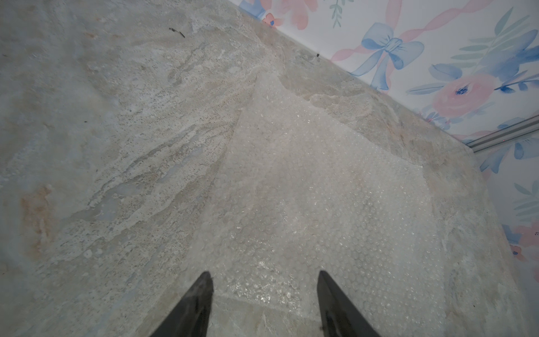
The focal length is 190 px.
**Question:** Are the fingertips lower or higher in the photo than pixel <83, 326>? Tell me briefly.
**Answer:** The fingertips are higher in the photo.

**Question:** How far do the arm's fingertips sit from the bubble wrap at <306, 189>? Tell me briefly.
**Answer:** The bubble wrap at <306, 189> is 0.196 meters away.

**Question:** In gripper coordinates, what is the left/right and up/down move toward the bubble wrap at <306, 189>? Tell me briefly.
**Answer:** You'd move 0.061 meters to the right and 0.061 meters down.

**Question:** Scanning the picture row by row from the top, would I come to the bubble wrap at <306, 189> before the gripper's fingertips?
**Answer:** Yes.

